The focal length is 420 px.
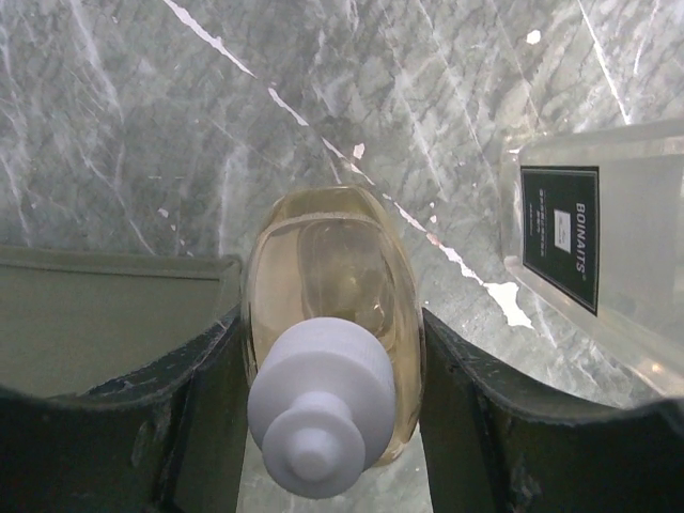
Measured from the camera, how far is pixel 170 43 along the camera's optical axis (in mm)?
243

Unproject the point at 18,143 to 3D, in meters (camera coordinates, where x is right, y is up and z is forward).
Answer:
(-0.206, 0.074, 0.264)

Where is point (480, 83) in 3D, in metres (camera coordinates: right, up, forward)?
(0.078, 0.098, 0.233)

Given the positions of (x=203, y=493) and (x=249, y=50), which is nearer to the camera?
(x=203, y=493)

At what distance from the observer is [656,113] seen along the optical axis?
229 millimetres

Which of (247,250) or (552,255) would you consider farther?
(247,250)

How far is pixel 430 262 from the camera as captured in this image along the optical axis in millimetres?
257

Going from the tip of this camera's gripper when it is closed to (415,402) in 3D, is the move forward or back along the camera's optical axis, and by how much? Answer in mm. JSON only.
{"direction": "back", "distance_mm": 27}

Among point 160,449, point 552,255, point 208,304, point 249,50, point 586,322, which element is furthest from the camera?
point 208,304

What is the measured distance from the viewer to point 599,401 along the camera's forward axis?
26.7cm

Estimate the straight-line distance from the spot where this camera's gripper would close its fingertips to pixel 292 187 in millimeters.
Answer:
126

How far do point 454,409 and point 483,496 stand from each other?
20 mm

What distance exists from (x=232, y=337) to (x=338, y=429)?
3.9cm

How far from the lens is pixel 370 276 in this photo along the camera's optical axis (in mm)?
122

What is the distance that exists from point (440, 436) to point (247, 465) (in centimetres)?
23.7

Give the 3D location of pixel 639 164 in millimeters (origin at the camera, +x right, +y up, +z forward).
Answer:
(80, 25, 111)

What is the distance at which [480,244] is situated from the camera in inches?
9.93

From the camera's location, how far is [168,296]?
10.34 inches

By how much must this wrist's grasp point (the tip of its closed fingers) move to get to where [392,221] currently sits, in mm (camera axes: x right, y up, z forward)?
(30, 42, 105)

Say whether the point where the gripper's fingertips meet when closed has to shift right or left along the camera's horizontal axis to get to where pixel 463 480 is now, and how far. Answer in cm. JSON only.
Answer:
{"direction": "right", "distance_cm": 2.5}

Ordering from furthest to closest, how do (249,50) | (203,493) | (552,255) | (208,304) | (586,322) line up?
(208,304) → (249,50) → (552,255) → (586,322) → (203,493)

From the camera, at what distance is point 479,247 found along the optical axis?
0.253 metres

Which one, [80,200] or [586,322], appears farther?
[80,200]

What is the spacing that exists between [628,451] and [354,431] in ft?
0.183

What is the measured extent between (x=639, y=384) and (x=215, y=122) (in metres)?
0.310

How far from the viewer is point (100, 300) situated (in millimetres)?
259
